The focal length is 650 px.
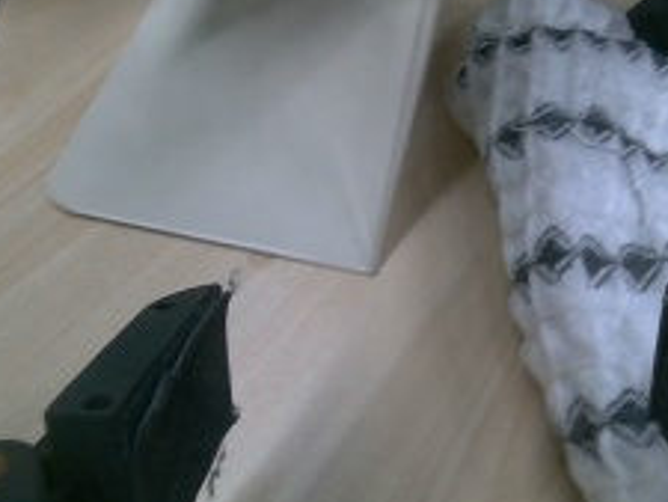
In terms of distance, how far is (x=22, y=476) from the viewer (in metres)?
0.06

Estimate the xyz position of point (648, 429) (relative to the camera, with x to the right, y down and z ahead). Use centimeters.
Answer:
(6.4, 3.6, 12.5)

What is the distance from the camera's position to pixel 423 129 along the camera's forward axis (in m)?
0.20

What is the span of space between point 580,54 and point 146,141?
0.389 ft

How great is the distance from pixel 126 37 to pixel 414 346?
0.430ft

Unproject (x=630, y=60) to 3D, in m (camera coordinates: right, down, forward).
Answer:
(0.081, -0.052, 0.172)

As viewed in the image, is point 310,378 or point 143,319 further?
point 310,378

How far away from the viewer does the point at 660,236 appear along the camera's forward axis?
15.1cm

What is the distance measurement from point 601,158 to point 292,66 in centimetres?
9.9

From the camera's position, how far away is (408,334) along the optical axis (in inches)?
6.11

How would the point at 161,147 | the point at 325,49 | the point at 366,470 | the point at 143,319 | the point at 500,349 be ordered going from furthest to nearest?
the point at 325,49, the point at 161,147, the point at 500,349, the point at 366,470, the point at 143,319

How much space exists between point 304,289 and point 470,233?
0.05m

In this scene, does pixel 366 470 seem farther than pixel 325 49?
No

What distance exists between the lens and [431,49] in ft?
0.72

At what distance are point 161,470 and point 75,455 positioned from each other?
1.1 cm

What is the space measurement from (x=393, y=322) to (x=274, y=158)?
5.9 centimetres

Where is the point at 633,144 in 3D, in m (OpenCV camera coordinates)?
(0.077, -0.028, 0.162)

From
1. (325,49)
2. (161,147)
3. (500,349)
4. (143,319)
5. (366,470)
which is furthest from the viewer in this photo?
(325,49)

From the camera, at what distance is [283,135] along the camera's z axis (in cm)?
18.8

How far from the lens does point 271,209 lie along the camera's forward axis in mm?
172

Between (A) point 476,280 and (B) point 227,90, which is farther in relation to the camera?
(B) point 227,90

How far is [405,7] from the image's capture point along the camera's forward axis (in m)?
0.23

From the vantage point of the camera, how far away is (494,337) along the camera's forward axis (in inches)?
6.19
